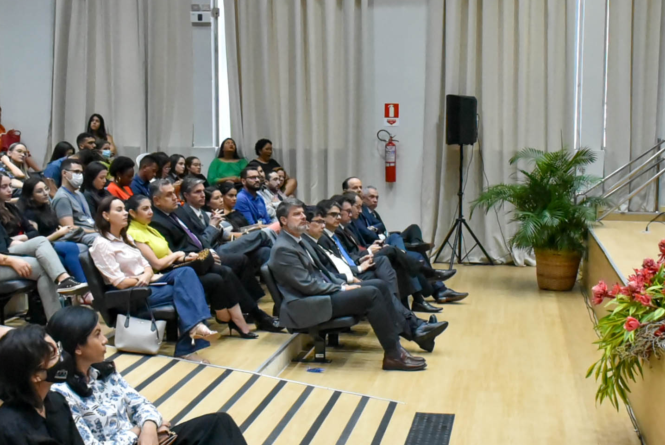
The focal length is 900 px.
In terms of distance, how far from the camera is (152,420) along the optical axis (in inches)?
123

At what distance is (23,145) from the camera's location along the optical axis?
27.6ft

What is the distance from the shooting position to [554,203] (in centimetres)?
806

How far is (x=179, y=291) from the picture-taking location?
18.2 feet

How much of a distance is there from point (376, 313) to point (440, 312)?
1.83 meters

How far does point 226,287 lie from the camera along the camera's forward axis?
5993 mm

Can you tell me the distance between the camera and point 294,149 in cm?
982

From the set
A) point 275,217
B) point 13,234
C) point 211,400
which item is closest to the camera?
point 211,400

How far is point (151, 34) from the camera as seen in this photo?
9.97m

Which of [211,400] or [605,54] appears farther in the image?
[605,54]

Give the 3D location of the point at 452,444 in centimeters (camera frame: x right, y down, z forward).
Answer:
(59, 109, 440)

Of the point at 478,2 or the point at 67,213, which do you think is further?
the point at 478,2

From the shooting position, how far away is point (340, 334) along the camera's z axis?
661cm

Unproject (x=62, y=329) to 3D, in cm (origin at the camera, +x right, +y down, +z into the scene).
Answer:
(-87, 35, 295)

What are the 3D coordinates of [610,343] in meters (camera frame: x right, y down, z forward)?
(1.25, 0.55, 3.99)

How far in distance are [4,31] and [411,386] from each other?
286 inches

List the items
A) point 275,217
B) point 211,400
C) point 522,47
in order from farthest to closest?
point 522,47, point 275,217, point 211,400

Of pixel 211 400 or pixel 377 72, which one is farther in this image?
pixel 377 72

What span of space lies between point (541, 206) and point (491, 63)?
1.93m

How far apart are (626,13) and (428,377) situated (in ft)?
17.0

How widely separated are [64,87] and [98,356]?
7.80 metres

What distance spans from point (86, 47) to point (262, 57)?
6.56ft

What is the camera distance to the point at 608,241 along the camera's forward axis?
721cm
